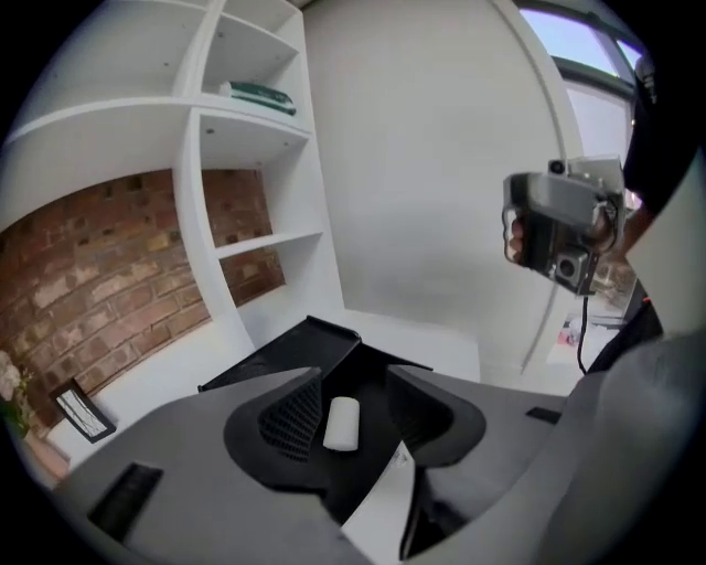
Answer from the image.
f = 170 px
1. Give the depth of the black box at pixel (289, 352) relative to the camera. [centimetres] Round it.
27 centimetres
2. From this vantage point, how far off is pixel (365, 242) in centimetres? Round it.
74 centimetres
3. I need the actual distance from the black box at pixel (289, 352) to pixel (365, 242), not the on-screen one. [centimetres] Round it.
59 centimetres
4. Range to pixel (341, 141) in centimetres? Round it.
61 centimetres
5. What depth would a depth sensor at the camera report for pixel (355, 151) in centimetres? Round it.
60 centimetres
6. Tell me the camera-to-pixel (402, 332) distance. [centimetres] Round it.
43 centimetres
